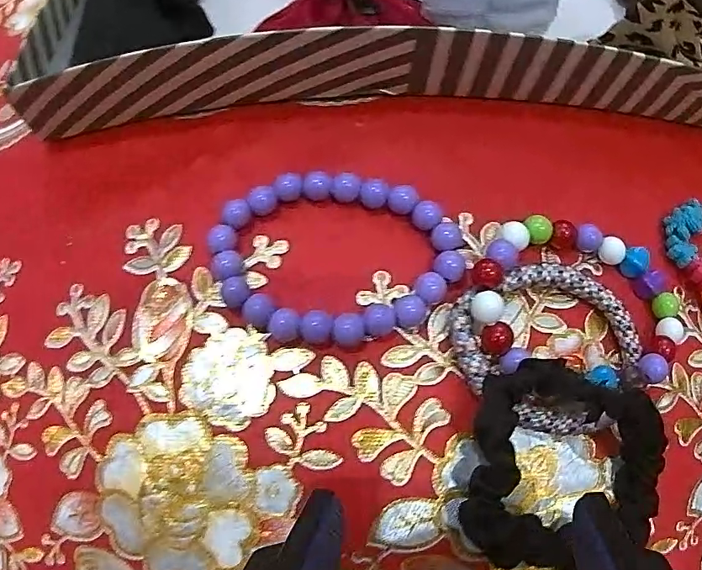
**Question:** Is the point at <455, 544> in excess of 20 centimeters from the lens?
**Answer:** No

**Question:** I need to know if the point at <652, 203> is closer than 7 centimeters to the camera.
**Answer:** No

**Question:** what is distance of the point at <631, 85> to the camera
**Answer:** Roughly 16 centimeters

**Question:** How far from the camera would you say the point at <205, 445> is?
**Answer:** Roughly 14 centimeters

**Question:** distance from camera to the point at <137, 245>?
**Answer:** Roughly 16 centimeters

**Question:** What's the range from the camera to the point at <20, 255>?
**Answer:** Roughly 17 centimeters

